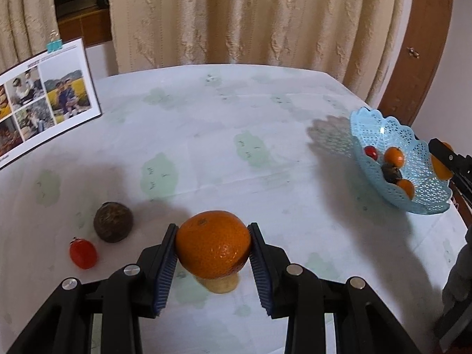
[request] Could you check which is nearer to the camera, the orange at (212, 242) or the red fruit at (84, 255)?
[reply] The orange.
[request] How wide does the hand have to open to take the orange at (212, 242)?
[reply] Around 3.7 cm.
[request] What distance separates the dark brown fruit at (113, 223) from the camera?
[reply] Around 17.6 cm.
